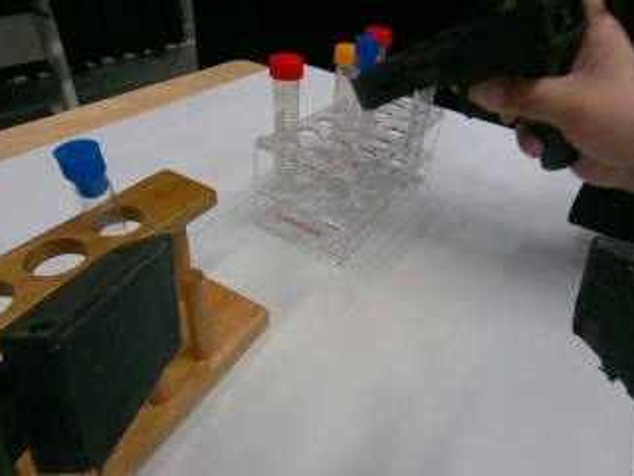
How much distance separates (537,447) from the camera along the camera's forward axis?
21.4 cm

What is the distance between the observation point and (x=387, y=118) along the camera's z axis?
35.3cm

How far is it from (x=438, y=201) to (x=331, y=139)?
0.128 metres

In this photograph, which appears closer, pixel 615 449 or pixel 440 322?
pixel 615 449

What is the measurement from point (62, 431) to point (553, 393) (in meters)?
0.254

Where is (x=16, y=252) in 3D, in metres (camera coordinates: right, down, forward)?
(-0.118, 0.006, 0.174)

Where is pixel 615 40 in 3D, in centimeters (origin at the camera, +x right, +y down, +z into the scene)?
(16.2, -10.7, 22.4)

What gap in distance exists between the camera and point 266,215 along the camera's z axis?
0.342 m

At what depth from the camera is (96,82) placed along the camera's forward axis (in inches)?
82.88

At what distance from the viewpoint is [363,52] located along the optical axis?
1.057ft

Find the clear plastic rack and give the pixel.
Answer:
(343,187)

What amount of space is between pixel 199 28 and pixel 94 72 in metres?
1.062

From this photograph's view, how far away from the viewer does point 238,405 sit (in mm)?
222

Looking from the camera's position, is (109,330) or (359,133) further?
(359,133)

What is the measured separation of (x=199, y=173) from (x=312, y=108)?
193 mm

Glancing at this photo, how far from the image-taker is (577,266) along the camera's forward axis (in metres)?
0.328

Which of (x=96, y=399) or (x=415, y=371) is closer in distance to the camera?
(x=96, y=399)

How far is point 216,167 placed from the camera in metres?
0.402
